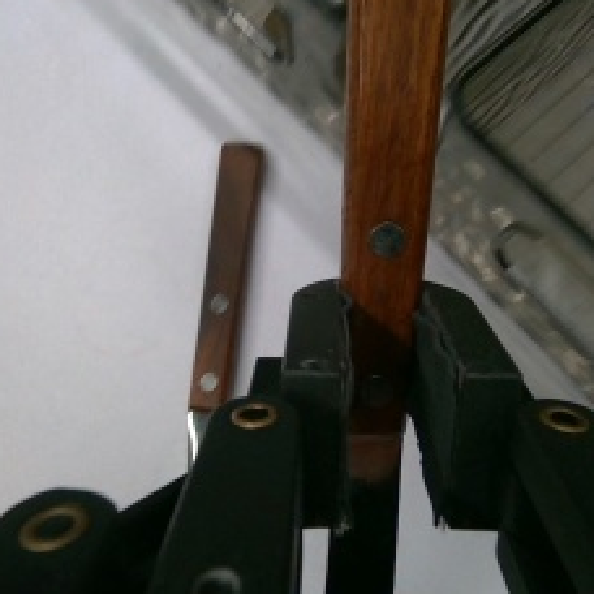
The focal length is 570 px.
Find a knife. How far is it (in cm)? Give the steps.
Location: (240, 157)
Endpoints: (201, 301), (242, 306)
Size in the image = √((242 − 201)² + (306 − 301)²) = 41 px
Physical size ≈ 1.5 cm
Depth = focal length × physical size ÷ size in the image = 570 × 1.5 ÷ 41 = 20.9 cm
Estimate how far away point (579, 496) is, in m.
0.056
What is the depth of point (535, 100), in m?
0.217
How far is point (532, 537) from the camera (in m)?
0.066
